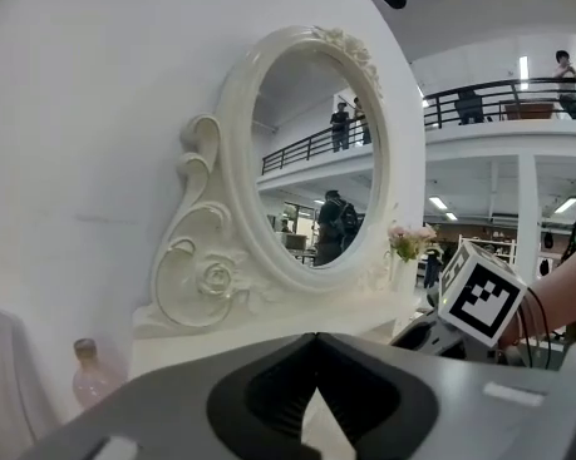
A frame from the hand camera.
The camera is separated from the spot at x=156, y=352 by 20.1 cm.
The camera sees the spot at x=452, y=176 at a depth of 282.4 cm.
The estimated distance from the spot at x=251, y=339 to the spot at x=452, y=176 is 430.9 cm.
The camera depth at the spot at x=388, y=240 is 57.6 cm.
The camera sees the spot at x=251, y=339 at a depth of 27.5 cm.
The range from the camera to the spot at x=462, y=303 is 11.7 cm.
Looking through the camera, the spot at x=338, y=285 is about 42.8 cm away.
